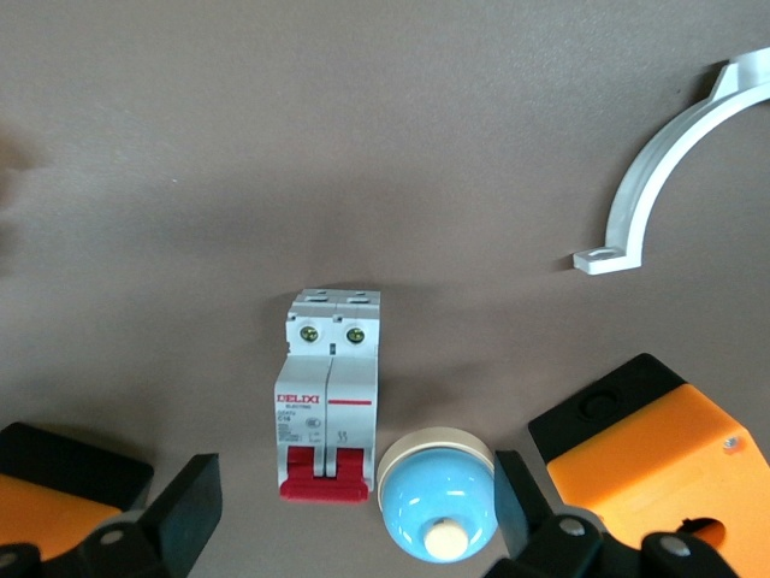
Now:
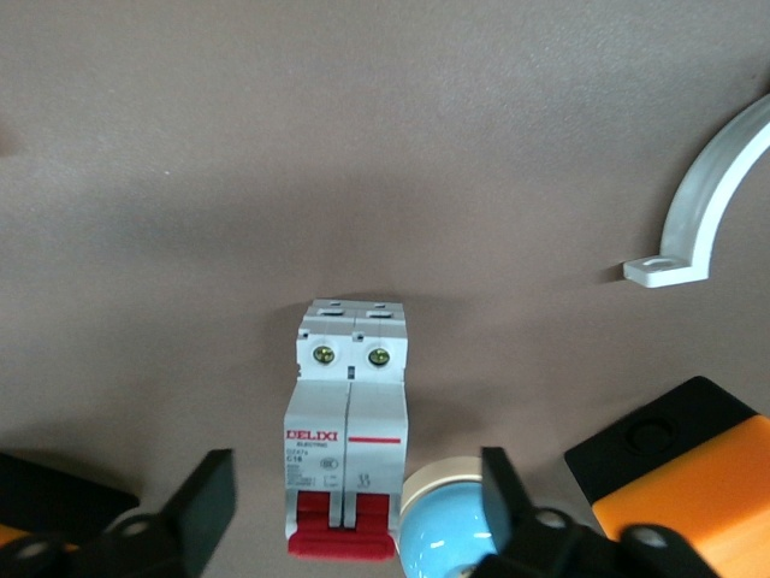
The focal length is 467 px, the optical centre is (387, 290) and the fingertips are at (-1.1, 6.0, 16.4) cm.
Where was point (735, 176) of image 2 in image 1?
[660, 178]
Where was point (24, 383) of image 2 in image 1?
[52, 365]
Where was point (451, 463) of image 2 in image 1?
[428, 432]
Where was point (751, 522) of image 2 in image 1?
[674, 467]
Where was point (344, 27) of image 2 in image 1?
[324, 54]
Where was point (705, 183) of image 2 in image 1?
[638, 184]
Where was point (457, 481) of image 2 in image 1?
[432, 447]
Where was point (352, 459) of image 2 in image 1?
[332, 418]
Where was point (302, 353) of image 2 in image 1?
[291, 332]
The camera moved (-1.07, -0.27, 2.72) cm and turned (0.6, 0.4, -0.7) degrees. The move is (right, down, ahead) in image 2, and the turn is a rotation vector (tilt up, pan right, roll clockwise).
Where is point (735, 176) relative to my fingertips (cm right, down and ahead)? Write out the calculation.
Same point in image 1: (660, 178)
Lens distortion: small
Without the rotation = (660, 178) rotated by (-0.6, -0.4, 0.7) degrees = (656, 187)
Disparity in x = 656 − 735 = -79 px
Pixels from centre = 656 − 387 = 269 px
Depth = (focal length × move right − pixels from centre × move ahead) / disparity = (467 × (-1.07) − 269 × 2.72) / (-79) = (-499.69 − 731.68) / (-79) = -1231.37 / (-79) = 15.6 cm
Right of the camera ≈ 11.8 cm
Down from the camera ≈ -3.9 cm
From the fingertips = (right, down, depth) − fingertips = (11.8, -3.9, 15.6) − (-1.1, 6.0, 16.4) = (12.9, -9.9, -0.8) cm
Between the fingers? no
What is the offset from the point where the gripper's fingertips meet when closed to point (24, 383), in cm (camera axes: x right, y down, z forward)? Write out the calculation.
Same point in image 1: (52, 365)
Lens distortion: small
Without the rotation = (52, 365) rotated by (-0.6, -0.4, 0.7) degrees = (46, 366)
Disparity in x = 46 − 24 = 22 px
Pixels from centre = 46 − 387 = -341 px
Depth = (focal length × move right − pixels from centre × move ahead) / disparity = (467 × (-1.07) − (-341) × 2.72) / 22 = (-499.69 − (-927.52)) / 22 = 427.83 / 22 = 19.4 cm
Right of the camera ≈ -15.3 cm
Down from the camera ≈ 3.9 cm
From the fingertips = (right, down, depth) − fingertips = (-15.3, 3.9, 19.4) − (-1.1, 6.0, 16.4) = (-14.2, -2.1, 3.0) cm
Between the fingers? no
